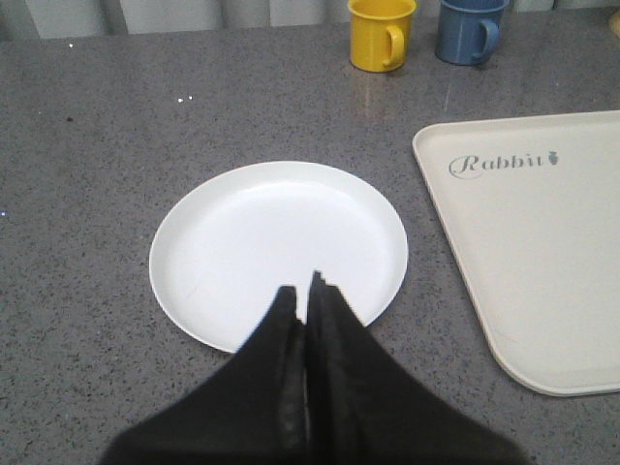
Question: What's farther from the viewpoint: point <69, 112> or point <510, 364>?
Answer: Point <69, 112>.

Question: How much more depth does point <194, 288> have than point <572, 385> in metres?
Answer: 0.065 meters.

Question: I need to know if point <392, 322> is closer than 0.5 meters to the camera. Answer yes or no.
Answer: Yes.

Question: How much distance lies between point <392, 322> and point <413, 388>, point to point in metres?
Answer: 0.248 meters.

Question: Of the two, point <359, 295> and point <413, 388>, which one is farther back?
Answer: Point <359, 295>.

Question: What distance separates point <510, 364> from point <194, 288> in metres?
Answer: 0.212 meters.

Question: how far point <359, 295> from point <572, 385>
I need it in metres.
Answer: 0.134 meters.

